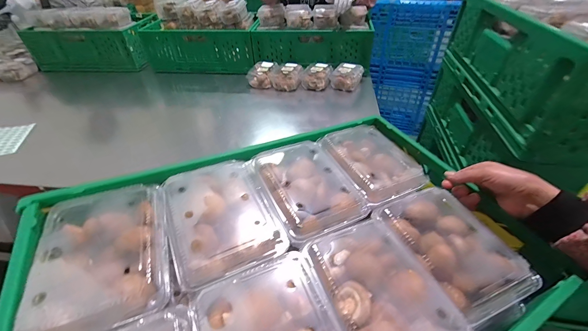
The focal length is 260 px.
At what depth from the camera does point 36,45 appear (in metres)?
1.374

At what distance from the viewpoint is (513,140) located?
0.540m

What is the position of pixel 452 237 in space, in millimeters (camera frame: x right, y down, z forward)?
(212, 95, 352)

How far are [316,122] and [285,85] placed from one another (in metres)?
0.239

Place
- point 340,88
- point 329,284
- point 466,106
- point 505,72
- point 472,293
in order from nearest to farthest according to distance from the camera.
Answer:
point 329,284 → point 472,293 → point 505,72 → point 466,106 → point 340,88

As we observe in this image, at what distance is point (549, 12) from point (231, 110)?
3.862 feet

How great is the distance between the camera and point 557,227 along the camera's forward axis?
1.125 feet

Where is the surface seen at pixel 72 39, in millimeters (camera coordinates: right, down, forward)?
(-1124, -641, 1343)

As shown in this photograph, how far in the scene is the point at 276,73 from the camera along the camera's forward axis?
1.277 metres

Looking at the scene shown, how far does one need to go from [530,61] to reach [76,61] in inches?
74.06

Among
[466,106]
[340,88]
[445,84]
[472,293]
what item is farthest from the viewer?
[340,88]

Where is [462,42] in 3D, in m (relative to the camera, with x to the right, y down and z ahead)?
(0.523, -0.383, 0.822)

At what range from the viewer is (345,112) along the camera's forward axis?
1.288 metres

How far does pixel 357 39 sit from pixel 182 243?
1.227 m

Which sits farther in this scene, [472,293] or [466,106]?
[466,106]

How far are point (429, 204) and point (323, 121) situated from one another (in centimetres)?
97.3

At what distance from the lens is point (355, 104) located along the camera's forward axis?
1265mm

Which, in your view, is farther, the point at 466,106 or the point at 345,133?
the point at 466,106

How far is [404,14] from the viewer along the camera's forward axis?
1822 mm

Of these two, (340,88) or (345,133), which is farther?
(340,88)

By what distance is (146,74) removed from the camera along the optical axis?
58.02 inches

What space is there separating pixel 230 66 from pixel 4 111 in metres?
1.307

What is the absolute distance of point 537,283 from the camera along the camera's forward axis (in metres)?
0.310
